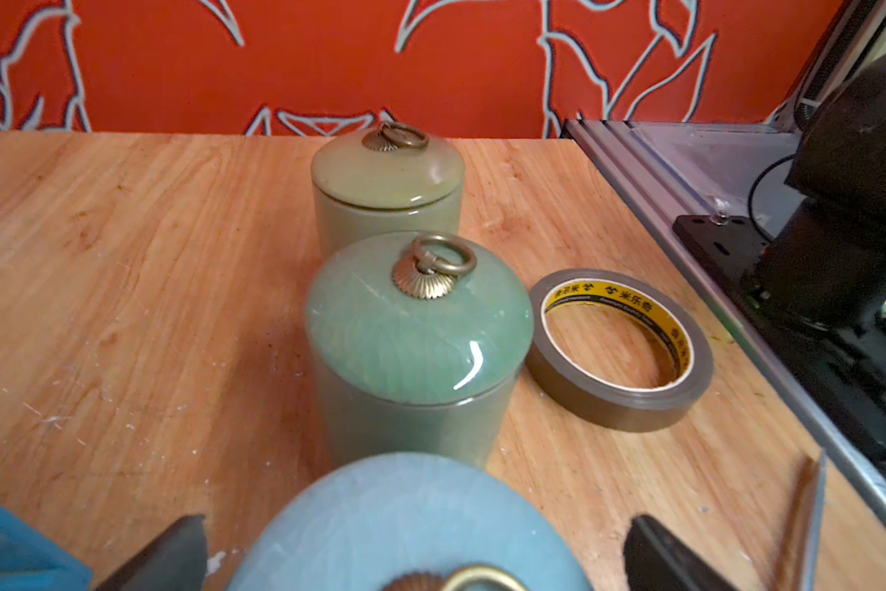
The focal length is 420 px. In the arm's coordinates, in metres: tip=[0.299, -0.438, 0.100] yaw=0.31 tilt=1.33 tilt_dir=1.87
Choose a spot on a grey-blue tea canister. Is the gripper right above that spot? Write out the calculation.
Grey-blue tea canister: pixel (409, 570)
Spot straight below the gripper: (410, 533)
Error right in the image ≈ 0.000 m
Error up in the image ≈ -0.011 m
Image right, in the arm's axes = (cos(yaw), sin(yaw)) = (cos(0.31), sin(0.31)) = (0.952, 0.305)
Image up, in the arm's axes = (-sin(yaw), cos(yaw)) = (-0.305, 0.952)
Move = error right × image right + error up × image up = 0.000 × (0.952, 0.305) + (-0.011) × (-0.305, 0.952) = (0.003, -0.010) m
Target = tip + move = (0.299, -0.438) + (0.003, -0.010) = (0.302, -0.448) m
Distance to move = √(0.003² + (-0.010)²) = 0.010 m
Lined up (within 0.02 m)? 0.010 < 0.02, so yes
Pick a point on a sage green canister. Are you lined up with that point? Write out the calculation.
Sage green canister: pixel (417, 303)
Spot straight below the gripper: (410, 533)
Error right in the image ≈ 0.003 m
Error up in the image ≈ 0.061 m
Image right, in the arm's axes = (cos(yaw), sin(yaw)) = (cos(0.31), sin(0.31)) = (0.952, 0.305)
Image up, in the arm's axes = (-sin(yaw), cos(yaw)) = (-0.305, 0.952)
Move = error right × image right + error up × image up = 0.003 × (0.952, 0.305) + 0.061 × (-0.305, 0.952) = (-0.016, 0.059) m
Target = tip + move = (0.299, -0.438) + (-0.016, 0.059) = (0.283, -0.379) m
Distance to move = √((-0.016)² + 0.059²) = 0.061 m
Lined up (within 0.02 m)? 0.061 ≥ 0.02, so no
